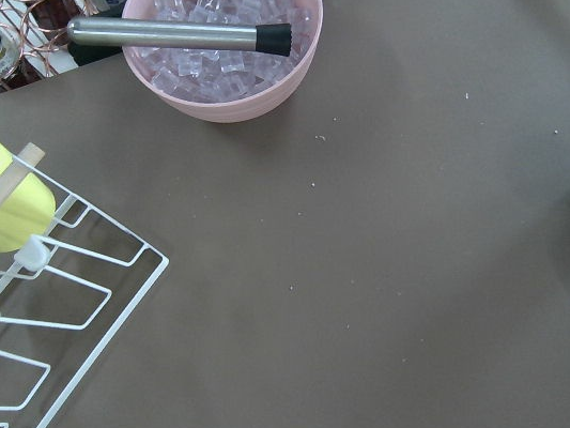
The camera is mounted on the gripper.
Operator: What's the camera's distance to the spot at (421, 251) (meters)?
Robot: That's 0.486 m.
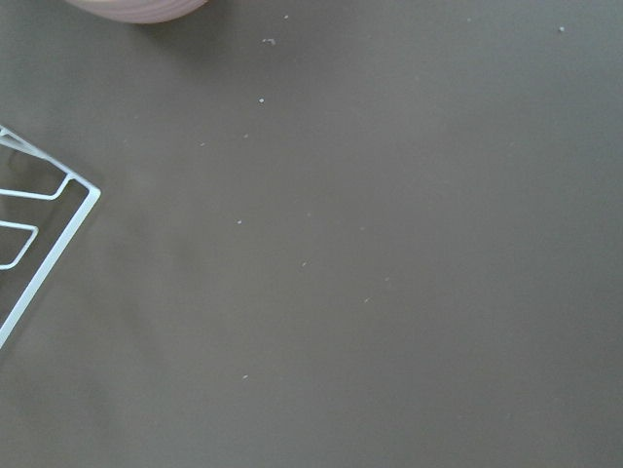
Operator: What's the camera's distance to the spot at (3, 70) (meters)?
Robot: That's 0.418 m.
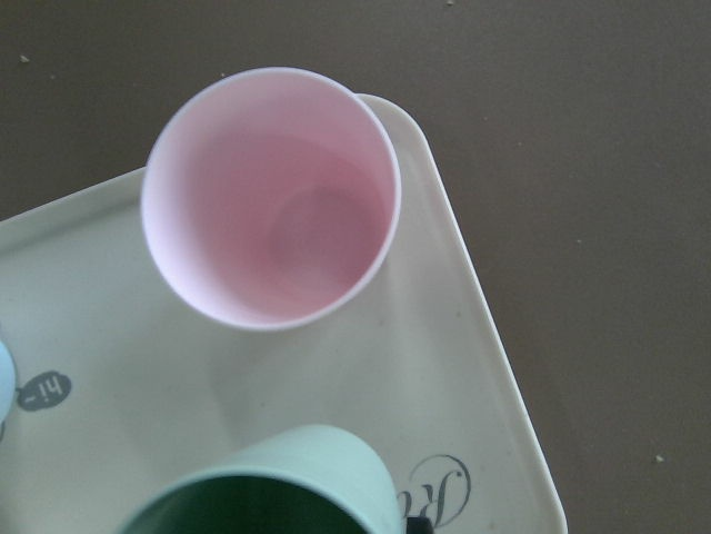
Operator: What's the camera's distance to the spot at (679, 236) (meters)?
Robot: That's 0.211 m.
